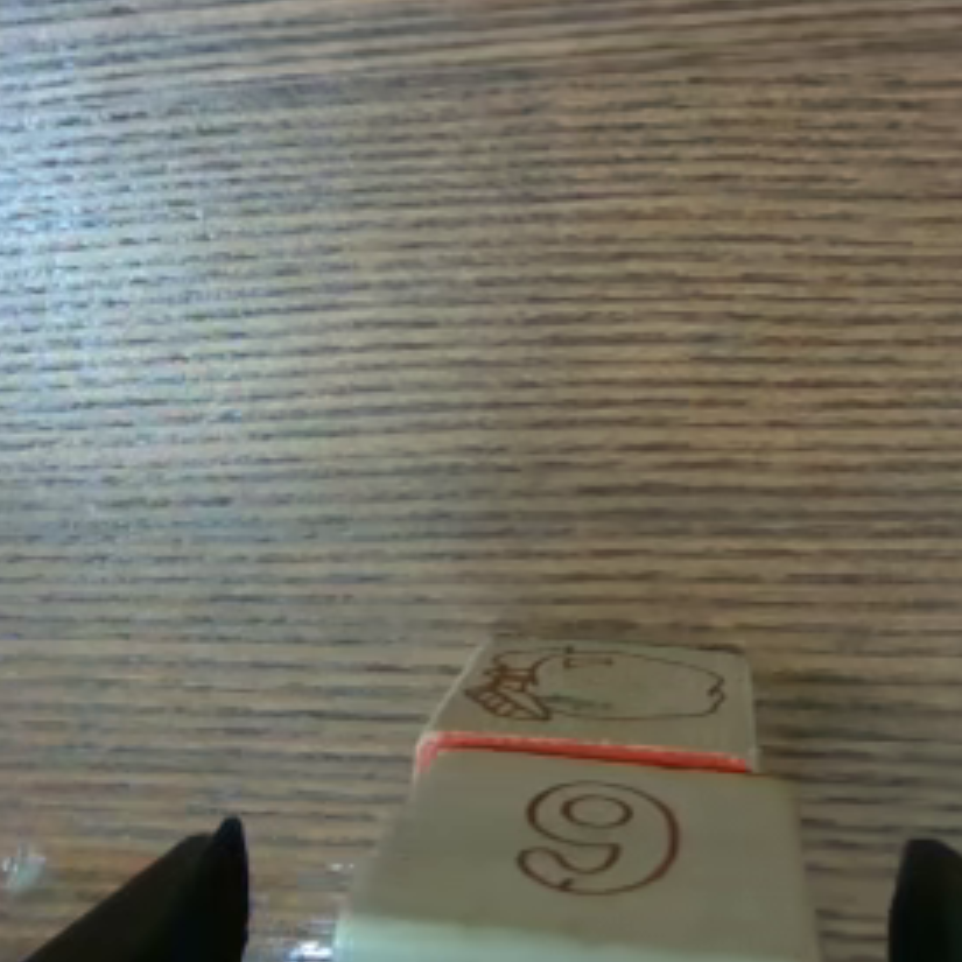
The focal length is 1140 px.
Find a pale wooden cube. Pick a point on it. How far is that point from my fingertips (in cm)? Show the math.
Where the fingertips would meet: pixel (564, 892), depth ≈ 9.5 cm
Pale wooden cube: pixel (571, 932), depth ≈ 7.0 cm
Ahead = object depth - fingertip depth = 7.0 - 9.5 = -2.5 cm
Right of the fingertips ≈ 0.1 cm
Down from the fingertips ≈ -0.7 cm
Straight-line distance = √(ahead² + right² + down²) = √((-2.5)² + 0.1² + (-0.7)²) = 2.6 cm
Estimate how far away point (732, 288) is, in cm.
12.0
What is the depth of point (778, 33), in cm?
11.5
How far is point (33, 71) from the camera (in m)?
0.126
